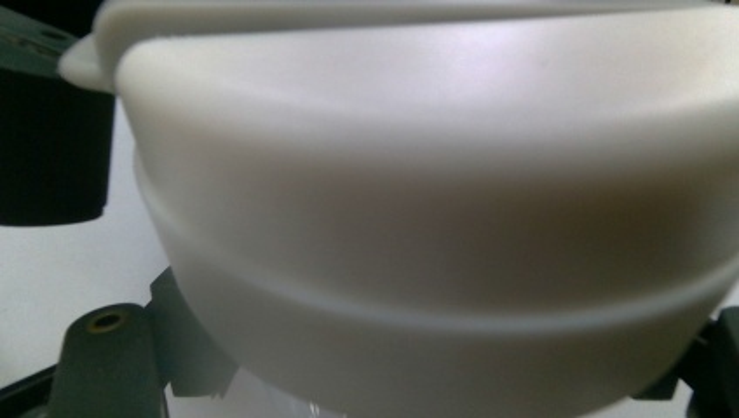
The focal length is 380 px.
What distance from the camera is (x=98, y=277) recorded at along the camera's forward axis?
0.525 ft

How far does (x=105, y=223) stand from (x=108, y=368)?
17.3 centimetres

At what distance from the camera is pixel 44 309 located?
5.79 inches

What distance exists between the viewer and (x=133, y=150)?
0.241m

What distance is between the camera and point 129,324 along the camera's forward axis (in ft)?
0.167

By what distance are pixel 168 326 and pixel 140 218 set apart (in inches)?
6.31

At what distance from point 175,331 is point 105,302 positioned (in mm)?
123

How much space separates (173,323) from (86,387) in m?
0.014

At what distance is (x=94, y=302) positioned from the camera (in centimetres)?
15.0

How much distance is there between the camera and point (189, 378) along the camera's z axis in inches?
2.12

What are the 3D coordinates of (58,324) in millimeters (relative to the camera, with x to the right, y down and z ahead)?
(-117, 44, 142)

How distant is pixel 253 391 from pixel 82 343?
8.9 centimetres

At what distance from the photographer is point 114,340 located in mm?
49

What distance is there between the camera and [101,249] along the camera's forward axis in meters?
0.173

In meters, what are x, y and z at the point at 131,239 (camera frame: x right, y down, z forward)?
(-0.112, 0.015, 0.178)

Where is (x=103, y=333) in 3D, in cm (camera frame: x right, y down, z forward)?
(-3.5, 1.6, 4.9)

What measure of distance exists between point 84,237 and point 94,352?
165mm

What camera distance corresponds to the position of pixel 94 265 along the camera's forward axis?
16.5cm
